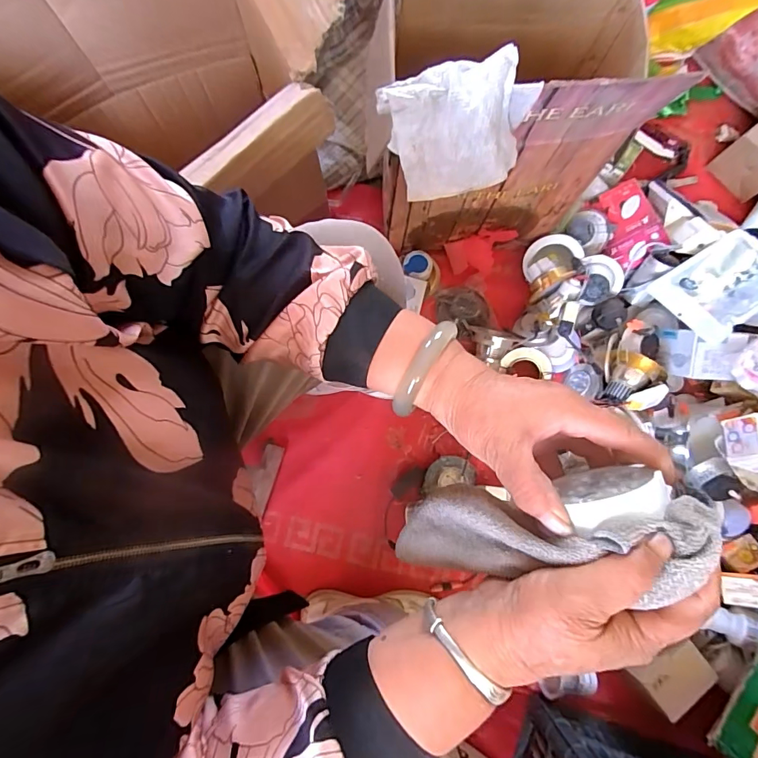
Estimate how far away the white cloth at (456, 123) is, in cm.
44.5
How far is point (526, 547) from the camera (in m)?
0.241
